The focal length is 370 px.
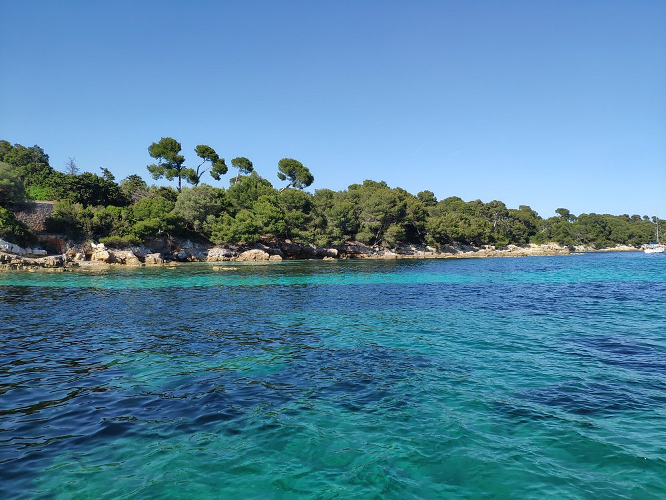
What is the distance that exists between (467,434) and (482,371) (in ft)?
10.7

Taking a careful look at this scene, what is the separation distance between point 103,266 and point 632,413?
4816cm

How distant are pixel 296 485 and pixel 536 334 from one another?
35.5 feet

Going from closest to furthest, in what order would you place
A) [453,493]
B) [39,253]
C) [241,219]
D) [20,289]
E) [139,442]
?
[453,493], [139,442], [20,289], [39,253], [241,219]

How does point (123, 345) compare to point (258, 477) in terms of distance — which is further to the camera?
point (123, 345)

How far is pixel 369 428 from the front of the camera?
20.0ft

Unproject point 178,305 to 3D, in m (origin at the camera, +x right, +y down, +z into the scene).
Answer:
(-8.00, 2.84, 19.34)

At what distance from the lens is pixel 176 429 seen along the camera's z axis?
19.7 feet

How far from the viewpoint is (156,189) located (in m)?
64.1

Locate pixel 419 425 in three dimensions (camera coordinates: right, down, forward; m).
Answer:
(1.44, 2.92, 6.23)

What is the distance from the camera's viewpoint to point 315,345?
11.4 m

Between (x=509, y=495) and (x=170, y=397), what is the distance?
19.6 feet

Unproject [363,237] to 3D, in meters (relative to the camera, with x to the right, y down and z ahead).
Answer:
(6.18, -2.59, 74.75)

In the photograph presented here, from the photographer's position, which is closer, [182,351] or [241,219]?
[182,351]

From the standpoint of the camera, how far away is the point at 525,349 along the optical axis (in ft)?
35.1

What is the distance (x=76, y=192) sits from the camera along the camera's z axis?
52344 mm

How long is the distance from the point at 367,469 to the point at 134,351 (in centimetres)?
828

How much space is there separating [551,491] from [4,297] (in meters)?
26.3

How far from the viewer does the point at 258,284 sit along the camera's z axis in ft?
97.2

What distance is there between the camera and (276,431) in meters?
6.00

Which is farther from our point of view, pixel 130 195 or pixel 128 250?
pixel 130 195

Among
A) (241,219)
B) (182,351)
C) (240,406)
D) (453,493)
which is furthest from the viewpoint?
(241,219)

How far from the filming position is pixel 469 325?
14312 millimetres
